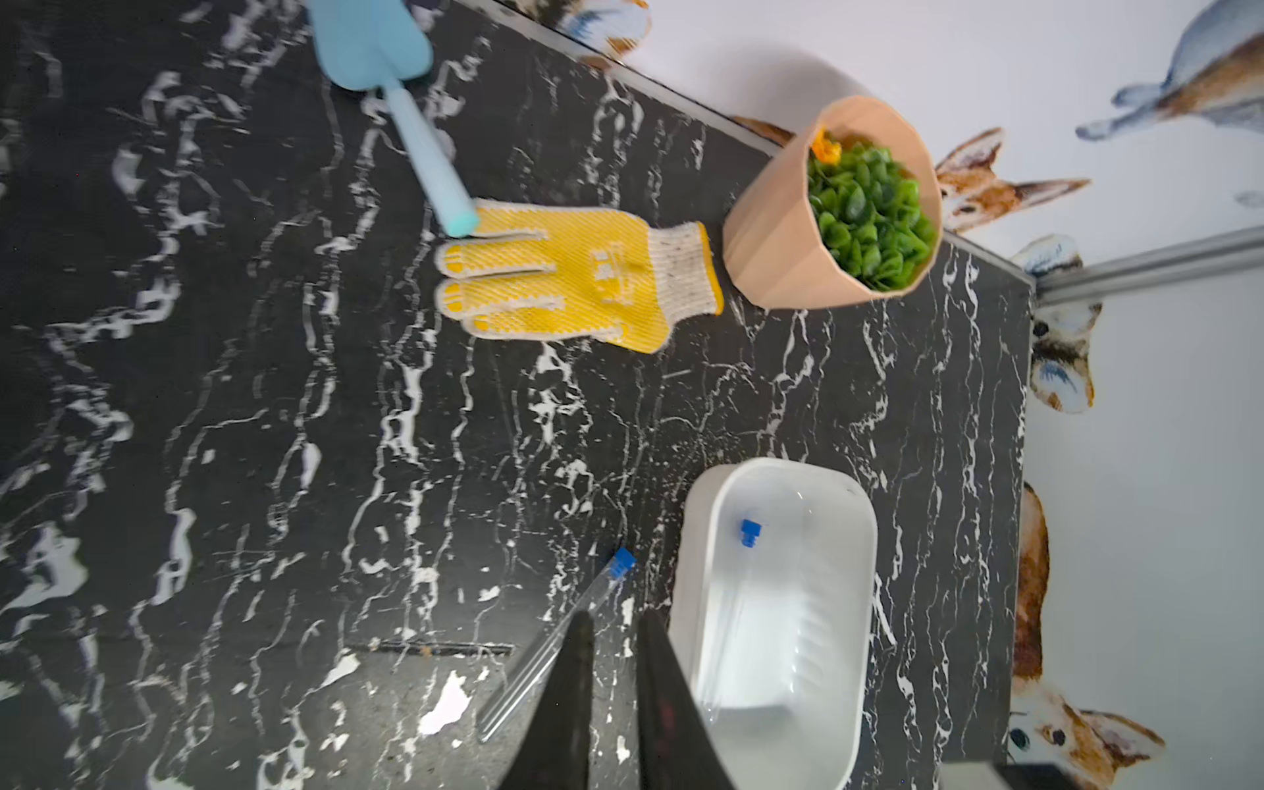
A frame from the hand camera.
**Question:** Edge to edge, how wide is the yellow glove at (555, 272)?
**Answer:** It measures about 10.0 cm.

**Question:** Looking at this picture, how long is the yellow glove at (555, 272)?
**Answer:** It's about 23.2 cm long.

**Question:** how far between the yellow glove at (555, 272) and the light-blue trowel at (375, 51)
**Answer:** Just about 18.3 cm.

